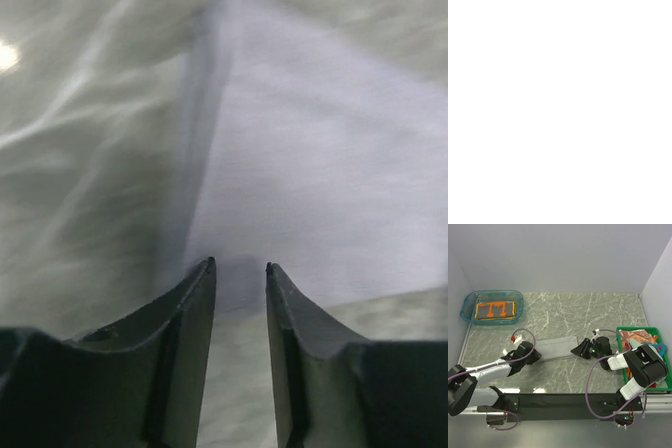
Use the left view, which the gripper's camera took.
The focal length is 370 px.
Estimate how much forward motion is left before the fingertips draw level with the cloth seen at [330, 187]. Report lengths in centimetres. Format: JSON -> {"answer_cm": 6.3}
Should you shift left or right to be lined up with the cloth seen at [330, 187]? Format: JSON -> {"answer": "right"}
